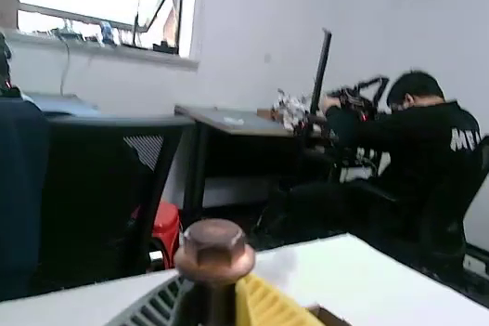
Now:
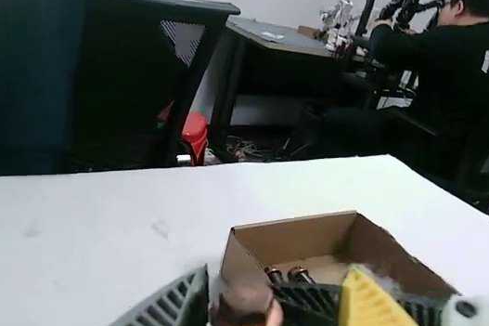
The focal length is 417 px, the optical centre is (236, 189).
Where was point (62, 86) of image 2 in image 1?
[33, 212]
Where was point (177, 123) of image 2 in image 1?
[147, 220]
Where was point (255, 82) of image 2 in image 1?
[222, 164]
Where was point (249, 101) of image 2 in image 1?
[218, 183]
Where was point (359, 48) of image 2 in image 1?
[315, 125]
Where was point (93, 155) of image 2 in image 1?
[65, 265]
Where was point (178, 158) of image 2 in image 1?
[151, 255]
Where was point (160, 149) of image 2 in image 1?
[132, 250]
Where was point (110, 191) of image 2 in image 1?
[83, 309]
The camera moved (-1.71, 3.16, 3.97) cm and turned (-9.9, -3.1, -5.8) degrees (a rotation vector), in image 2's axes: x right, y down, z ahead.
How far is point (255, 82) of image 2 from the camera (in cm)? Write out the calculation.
In image 1: (222, 164)
Lens distortion: small
Corrected for the turn = (222, 164) rotated by (9.9, 3.1, 5.8) degrees = (251, 90)
Shift in y = 90 − 82 = 8 px, too small to triangulate
Depth ≈ 213.7 cm
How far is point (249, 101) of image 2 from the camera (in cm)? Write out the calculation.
In image 1: (218, 183)
Lens distortion: small
Corrected for the turn = (218, 183) rotated by (9.9, 3.1, 5.8) degrees = (245, 109)
Shift in y = 109 − 101 = 8 px, too small to triangulate
Depth ≈ 226.6 cm
